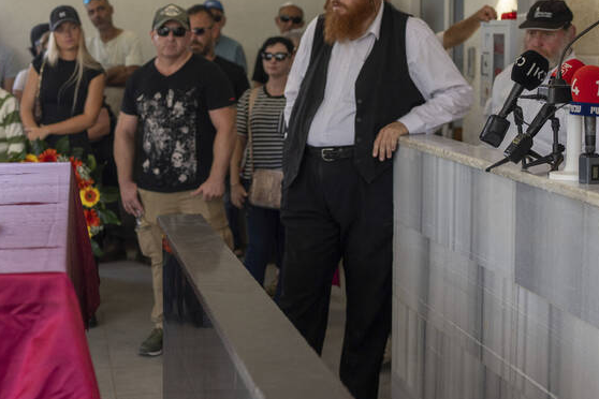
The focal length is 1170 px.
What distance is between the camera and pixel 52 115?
6.83 meters

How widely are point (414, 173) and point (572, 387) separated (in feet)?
4.23

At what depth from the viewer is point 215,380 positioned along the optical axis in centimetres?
261

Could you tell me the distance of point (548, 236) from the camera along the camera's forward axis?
291cm

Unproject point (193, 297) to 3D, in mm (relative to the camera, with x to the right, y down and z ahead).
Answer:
(-269, 248, 2975)

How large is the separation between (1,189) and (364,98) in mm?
1343

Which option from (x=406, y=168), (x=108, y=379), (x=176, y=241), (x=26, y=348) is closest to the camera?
(x=26, y=348)

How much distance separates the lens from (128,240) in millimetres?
8249

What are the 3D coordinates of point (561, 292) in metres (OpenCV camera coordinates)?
(0.62, 0.22, 2.84)

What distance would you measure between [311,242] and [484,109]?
295cm

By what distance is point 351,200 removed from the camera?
4.32 meters

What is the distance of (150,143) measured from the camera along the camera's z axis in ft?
18.0

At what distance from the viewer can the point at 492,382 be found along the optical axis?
11.0ft

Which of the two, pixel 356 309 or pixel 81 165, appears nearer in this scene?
pixel 356 309

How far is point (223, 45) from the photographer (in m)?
9.22

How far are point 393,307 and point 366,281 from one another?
15 cm

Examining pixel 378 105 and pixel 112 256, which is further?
pixel 112 256

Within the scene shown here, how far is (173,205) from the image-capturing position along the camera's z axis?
5.54 meters

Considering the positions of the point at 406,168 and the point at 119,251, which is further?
the point at 119,251

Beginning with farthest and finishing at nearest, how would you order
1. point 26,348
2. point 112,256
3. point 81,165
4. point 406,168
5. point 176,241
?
point 112,256 > point 81,165 > point 406,168 > point 176,241 > point 26,348

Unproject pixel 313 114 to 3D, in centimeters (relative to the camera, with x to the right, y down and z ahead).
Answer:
(5, -32, 438)

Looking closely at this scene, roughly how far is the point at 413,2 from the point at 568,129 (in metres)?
6.21

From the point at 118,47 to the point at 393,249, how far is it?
510 centimetres
